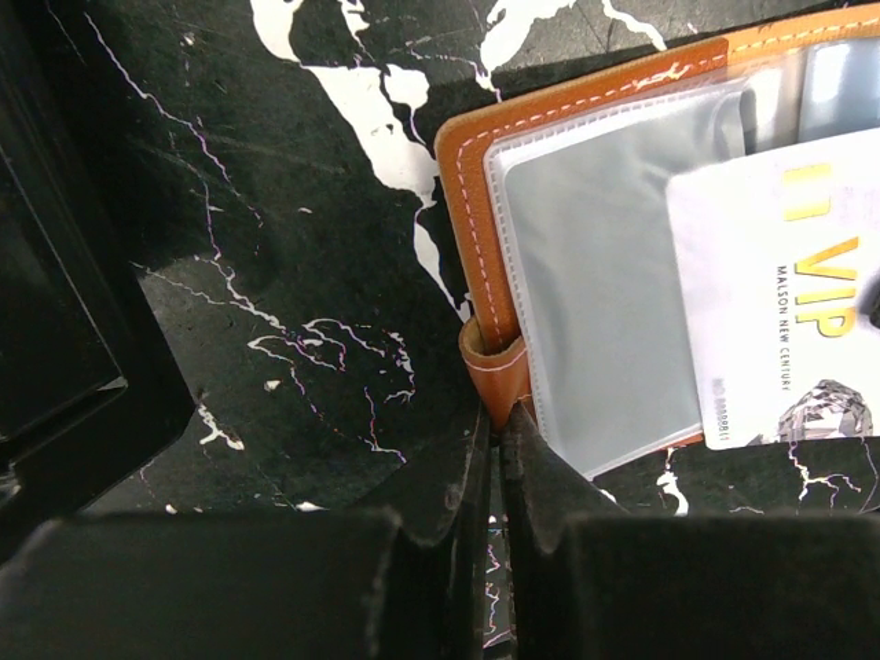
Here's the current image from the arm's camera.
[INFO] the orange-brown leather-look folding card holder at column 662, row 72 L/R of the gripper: Right.
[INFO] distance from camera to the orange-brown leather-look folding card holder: 0.107 meters.
